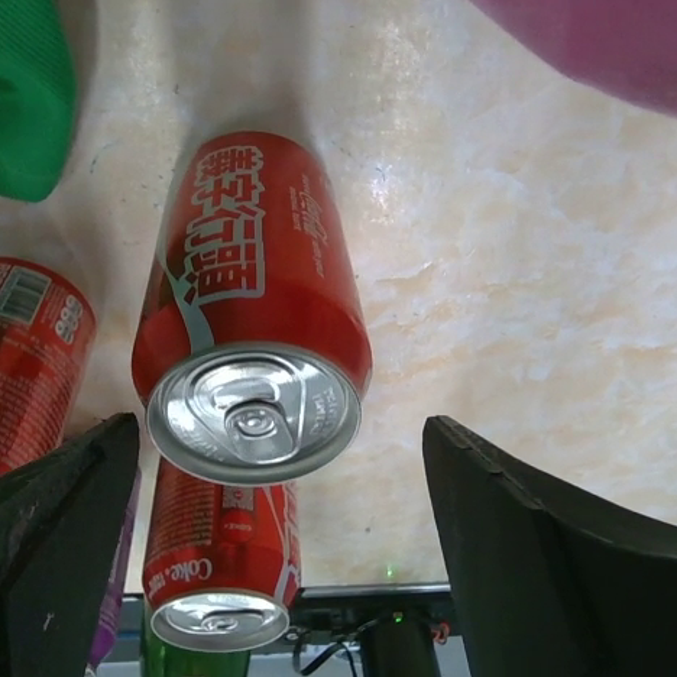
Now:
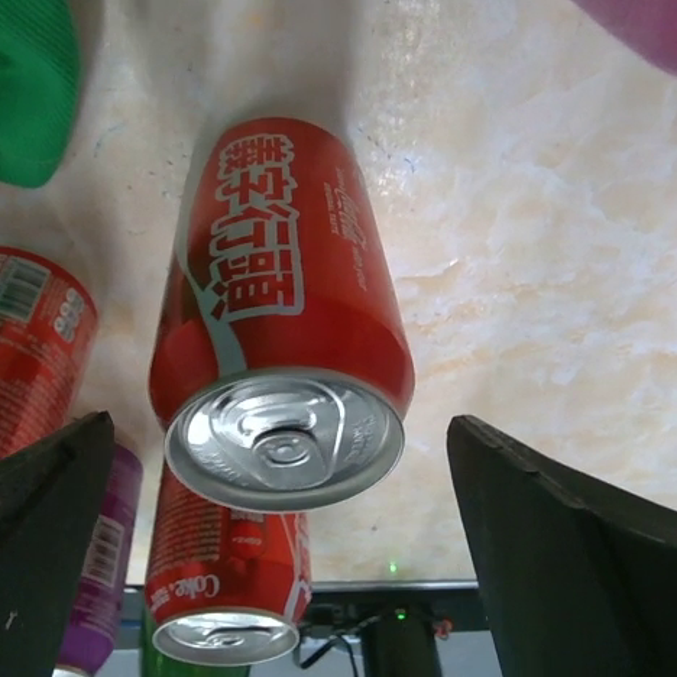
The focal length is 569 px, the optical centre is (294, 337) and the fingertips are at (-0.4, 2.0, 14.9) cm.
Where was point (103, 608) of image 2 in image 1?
[104, 602]
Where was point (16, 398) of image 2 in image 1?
[21, 393]
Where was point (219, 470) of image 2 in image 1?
[197, 445]
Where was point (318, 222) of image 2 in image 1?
[282, 219]
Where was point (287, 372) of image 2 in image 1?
[250, 347]
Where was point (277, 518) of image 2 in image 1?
[266, 507]
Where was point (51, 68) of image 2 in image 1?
[50, 92]
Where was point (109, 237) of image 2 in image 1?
[105, 248]
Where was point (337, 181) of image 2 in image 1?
[303, 185]
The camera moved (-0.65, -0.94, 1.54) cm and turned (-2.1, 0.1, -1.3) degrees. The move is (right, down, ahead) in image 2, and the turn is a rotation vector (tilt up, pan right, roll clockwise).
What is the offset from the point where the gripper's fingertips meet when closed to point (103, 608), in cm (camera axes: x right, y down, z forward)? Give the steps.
Match in image 1: (104, 602)
Lens distortion: small
Without the rotation = (104, 602) rotated by (2.1, -0.1, 1.3) degrees = (100, 573)
Parallax in y = 573 - 608 = -35 px
Pixels from centre = 573 - 337 = 236 px
Depth = (focal length * move down - pixels from centre * move ahead) / parallax = (569 * (-0.94) - 236 * 1.54) / (-35) = (-534.86 - 363.44) / (-35) = -898.3 / (-35) = 25.7 cm
Right of the camera ≈ -8.8 cm
Down from the camera ≈ 12.4 cm
From the fingertips = (right, down, depth) - fingertips = (-8.8, 12.4, 25.7) - (-0.4, 2.0, 14.9) = (-8.4, 10.4, 10.8) cm
Would the fingertips close on that exact spot? no
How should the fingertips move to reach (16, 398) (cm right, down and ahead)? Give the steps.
Match in image 1: (21, 393)
Lens distortion: small
Without the rotation = (21, 393) rotated by (2.1, -0.1, 1.3) degrees = (20, 366)
Parallax in y = 366 - 398 = -32 px
Pixels from centre = 366 - 337 = 29 px
Depth = (focal length * move down - pixels from centre * move ahead) / parallax = (569 * (-0.94) - 29 * 1.54) / (-32) = (-534.86 - 44.66) / (-32) = -579.52 / (-32) = 18.1 cm
Right of the camera = (x - centre x) * depth / focal length = (16 - 294) * 18.1 / 569 = -8.8 cm
Down from the camera = (y - centre y) * depth / focal length = (398 - 337) * 18.1 / 569 = 1.9 cm
From the fingertips = (right, down, depth) - fingertips = (-8.8, 1.9, 18.1) - (-0.4, 2.0, 14.9) = (-8.4, -0.1, 3.2) cm
Would the fingertips close on that exact spot? no
